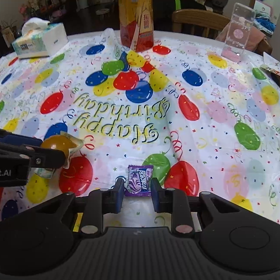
- What's the depth of the small purple candy packet at (138, 180) in this frame?
- Approximately 14.9 centimeters.
- Of the two, the spot at (88, 118) and the spot at (189, 199), which one is farther back?
- The spot at (88, 118) is deeper.
- Camera-to-spot at (127, 94) range?
- 23.9 centimeters from the camera.
- Is the camera more than 60 centimeters away from the spot at (119, 38)?
- No
- How far off is the spot at (161, 97) from whoever took this picture?
- I'd estimate 22.8 centimeters.
- please estimate depth for the spot at (95, 16)
- Its depth is about 239.5 centimeters.
- Tell me the distance between the small purple candy packet at (138, 180) and the spot at (161, 97).
- Roughly 13.1 centimeters.
